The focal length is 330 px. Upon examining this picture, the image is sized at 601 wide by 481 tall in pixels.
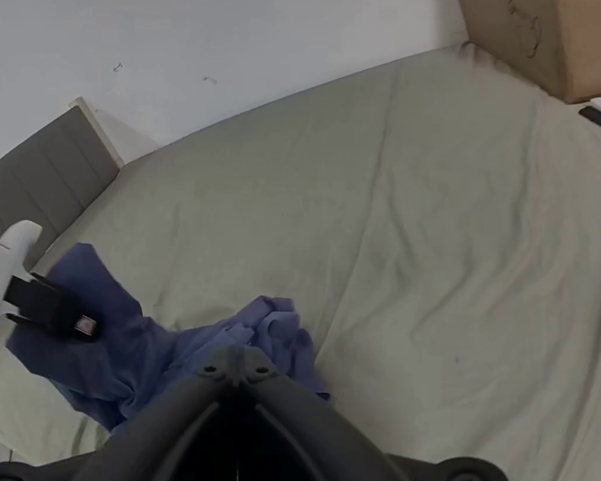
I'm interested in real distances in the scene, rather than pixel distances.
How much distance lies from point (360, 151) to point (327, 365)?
1.407 feet

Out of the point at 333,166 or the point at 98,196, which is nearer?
the point at 333,166

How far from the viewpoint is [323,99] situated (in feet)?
3.10

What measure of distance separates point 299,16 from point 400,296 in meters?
1.00

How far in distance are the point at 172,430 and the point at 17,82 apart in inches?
74.27

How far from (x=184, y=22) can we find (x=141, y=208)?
2.349 ft

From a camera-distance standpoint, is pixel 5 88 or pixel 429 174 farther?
pixel 5 88

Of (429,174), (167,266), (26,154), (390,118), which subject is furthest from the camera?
(26,154)

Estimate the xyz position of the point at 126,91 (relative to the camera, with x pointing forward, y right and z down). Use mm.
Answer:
(1162, -707, -621)

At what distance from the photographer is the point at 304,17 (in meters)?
0.96

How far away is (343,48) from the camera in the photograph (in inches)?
40.30

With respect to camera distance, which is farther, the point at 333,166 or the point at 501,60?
the point at 501,60

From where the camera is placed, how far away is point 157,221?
2.416ft

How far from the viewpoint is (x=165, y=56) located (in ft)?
3.49

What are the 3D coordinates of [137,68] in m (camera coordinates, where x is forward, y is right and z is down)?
(1.096, -0.626, -0.683)

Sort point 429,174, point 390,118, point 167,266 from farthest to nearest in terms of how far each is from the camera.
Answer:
point 390,118 → point 167,266 → point 429,174

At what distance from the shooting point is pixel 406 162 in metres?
0.54

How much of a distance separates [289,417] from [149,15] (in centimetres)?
134.5

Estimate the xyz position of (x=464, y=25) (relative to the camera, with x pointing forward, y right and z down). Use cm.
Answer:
(91.8, 60.1, -69.9)

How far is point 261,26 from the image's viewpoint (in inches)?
38.87

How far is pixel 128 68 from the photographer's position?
43.07 inches

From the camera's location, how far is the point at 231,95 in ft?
3.83

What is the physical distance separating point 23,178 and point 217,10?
0.92 m
